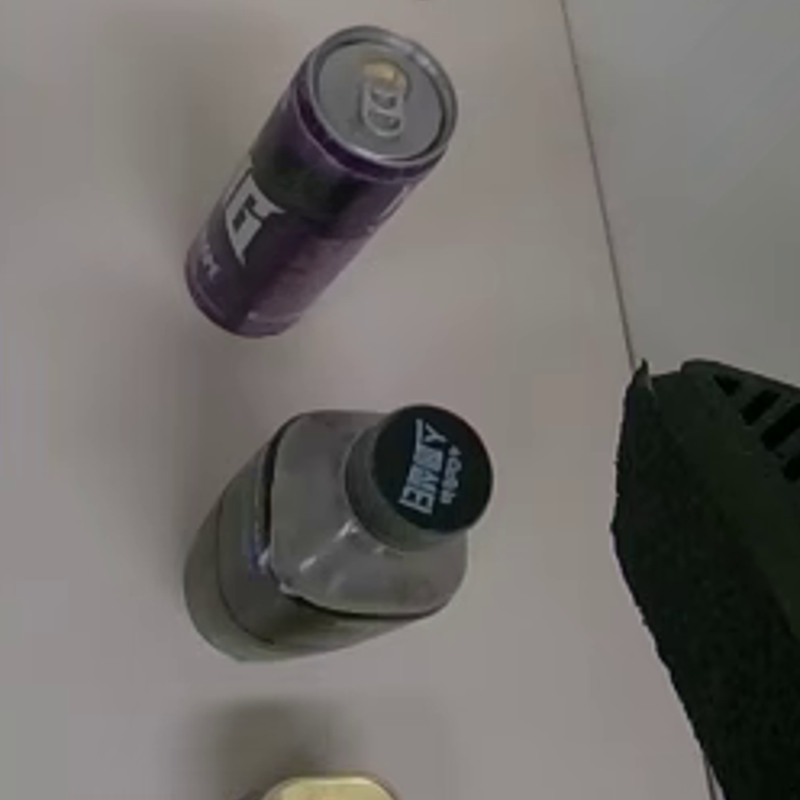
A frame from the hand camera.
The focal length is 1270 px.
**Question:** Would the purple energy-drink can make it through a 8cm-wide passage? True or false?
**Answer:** True.

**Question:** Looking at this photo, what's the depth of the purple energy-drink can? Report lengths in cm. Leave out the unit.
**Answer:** 41.8

